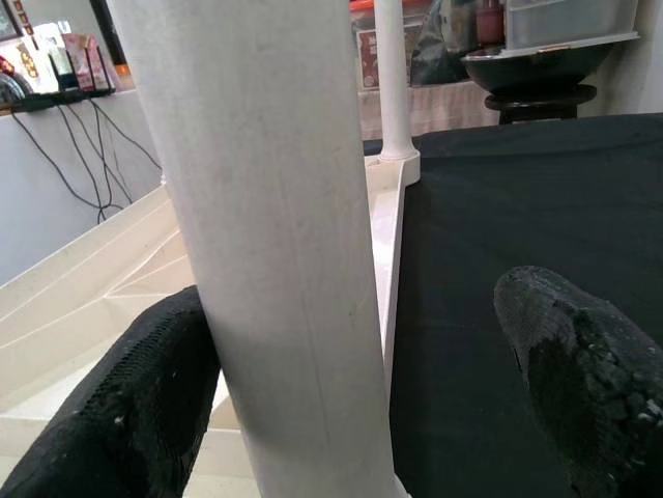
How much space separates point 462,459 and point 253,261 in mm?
154

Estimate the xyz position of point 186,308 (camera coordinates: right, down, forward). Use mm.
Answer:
(-27, 12, 78)

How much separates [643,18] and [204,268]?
121.1cm

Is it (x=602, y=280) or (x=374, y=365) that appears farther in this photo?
(x=602, y=280)

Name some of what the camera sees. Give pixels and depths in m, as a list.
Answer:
- leg [269, 208]: 0.068 m

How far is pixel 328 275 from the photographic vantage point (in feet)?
0.241

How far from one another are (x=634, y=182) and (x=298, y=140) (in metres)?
0.507

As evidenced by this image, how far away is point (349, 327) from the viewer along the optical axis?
0.079 metres

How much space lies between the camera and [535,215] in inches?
15.72

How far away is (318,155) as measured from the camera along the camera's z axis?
0.066 meters

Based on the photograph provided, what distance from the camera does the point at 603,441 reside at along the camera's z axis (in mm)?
63

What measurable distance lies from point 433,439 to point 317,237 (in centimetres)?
15.6

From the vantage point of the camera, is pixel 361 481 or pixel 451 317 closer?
pixel 361 481

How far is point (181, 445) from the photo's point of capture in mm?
70

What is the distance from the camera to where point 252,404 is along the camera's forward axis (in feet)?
0.278

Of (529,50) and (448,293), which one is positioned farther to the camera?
(529,50)

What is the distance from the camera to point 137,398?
0.062 metres

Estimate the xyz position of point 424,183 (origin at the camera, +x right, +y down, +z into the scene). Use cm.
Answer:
(11.2, -7.6, 51.2)
